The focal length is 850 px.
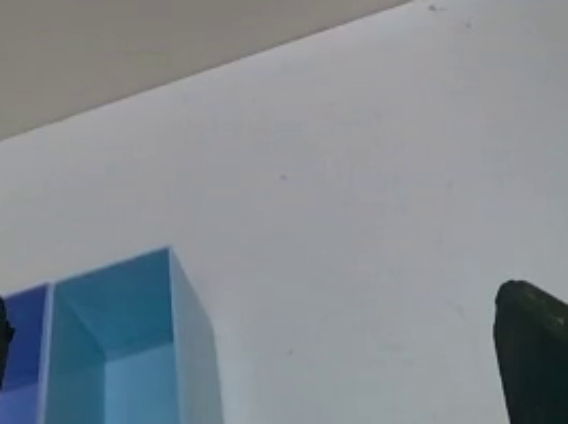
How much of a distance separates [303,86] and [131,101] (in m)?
0.157

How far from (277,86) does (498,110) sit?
0.604 feet

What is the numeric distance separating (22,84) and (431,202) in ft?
1.218

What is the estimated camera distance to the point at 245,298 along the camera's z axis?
1.742ft

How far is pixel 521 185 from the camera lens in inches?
20.91

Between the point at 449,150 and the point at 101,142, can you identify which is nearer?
the point at 449,150

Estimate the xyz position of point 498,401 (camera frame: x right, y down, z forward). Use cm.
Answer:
(10.8, 9.6, 43.1)

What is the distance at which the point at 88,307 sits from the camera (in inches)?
19.50

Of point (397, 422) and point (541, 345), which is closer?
point (541, 345)

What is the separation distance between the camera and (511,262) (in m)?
0.491

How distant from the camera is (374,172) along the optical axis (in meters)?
0.578

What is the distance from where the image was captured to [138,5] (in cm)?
67.8

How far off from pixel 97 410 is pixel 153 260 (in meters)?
0.092

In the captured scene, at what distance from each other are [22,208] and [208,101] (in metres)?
0.172

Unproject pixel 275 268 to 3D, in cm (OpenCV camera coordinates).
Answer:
(-0.6, 3.6, 54.2)

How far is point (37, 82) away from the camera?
71.1 cm

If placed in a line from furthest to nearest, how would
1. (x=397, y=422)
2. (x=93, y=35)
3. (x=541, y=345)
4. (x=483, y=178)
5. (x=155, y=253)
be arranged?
(x=93, y=35), (x=483, y=178), (x=155, y=253), (x=397, y=422), (x=541, y=345)

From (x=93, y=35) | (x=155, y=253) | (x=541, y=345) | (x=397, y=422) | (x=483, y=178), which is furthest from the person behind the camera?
(x=93, y=35)

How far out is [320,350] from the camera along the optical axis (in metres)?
0.486

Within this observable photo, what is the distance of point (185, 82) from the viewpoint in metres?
0.728

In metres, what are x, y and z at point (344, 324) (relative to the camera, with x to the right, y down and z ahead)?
(0.035, 0.065, 0.495)

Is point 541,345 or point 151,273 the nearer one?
point 541,345

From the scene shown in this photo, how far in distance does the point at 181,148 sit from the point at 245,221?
0.111 metres
